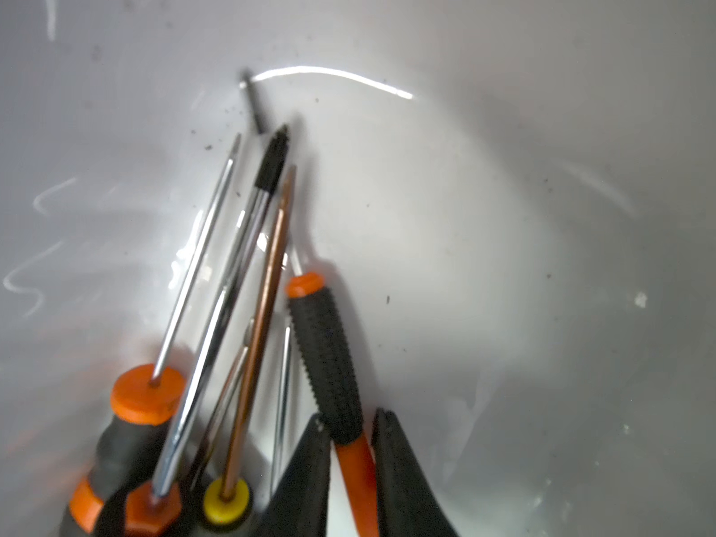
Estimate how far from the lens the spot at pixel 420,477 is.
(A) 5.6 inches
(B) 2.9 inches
B
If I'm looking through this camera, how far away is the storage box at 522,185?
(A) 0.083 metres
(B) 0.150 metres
A
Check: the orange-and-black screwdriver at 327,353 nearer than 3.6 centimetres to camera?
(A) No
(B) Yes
A
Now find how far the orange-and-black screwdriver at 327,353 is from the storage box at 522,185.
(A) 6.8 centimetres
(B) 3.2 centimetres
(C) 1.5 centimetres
A
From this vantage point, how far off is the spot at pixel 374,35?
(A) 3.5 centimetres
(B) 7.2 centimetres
B
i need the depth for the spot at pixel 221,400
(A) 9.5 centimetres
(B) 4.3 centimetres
A
